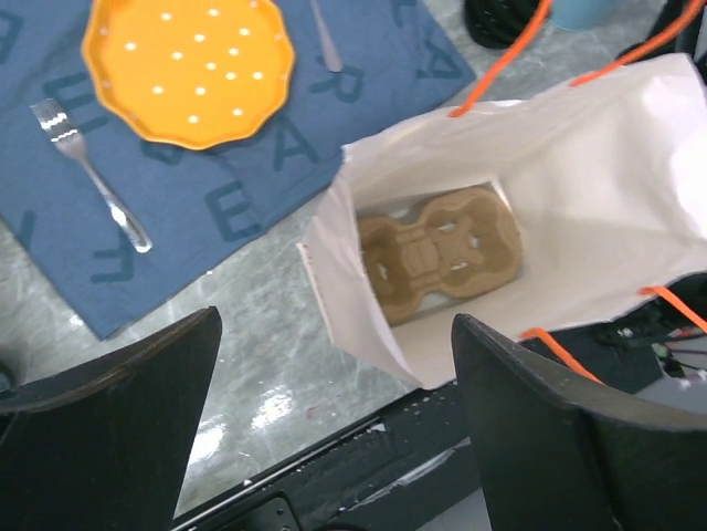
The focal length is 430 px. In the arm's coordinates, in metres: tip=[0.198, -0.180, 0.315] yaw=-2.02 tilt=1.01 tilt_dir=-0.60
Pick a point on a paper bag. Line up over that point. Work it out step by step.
Paper bag: at (598, 163)
Going straight down, the gripper lands at: (281, 318)
Gap right in the image ≈ 0.212 m
Gap up in the image ≈ 0.113 m
Image right, in the arm's axes = (cos(yaw), sin(yaw)) = (cos(-2.02), sin(-2.02)) = (-0.434, -0.901)
Image up, in the arm's axes = (-sin(yaw), cos(yaw)) = (0.901, -0.434)
Move = gap right × image right + gap up × image up = 0.212 × (-0.434, -0.901) + 0.113 × (0.901, -0.434) = (0.010, -0.240) m
Target = tip + move = (0.198, -0.180) + (0.010, -0.240) = (0.208, -0.420) m
Distance to move = √(0.010² + (-0.240)²) = 0.240 m
Lined up before the move (within 0.02 m)? 0.240 ≥ 0.02, so no
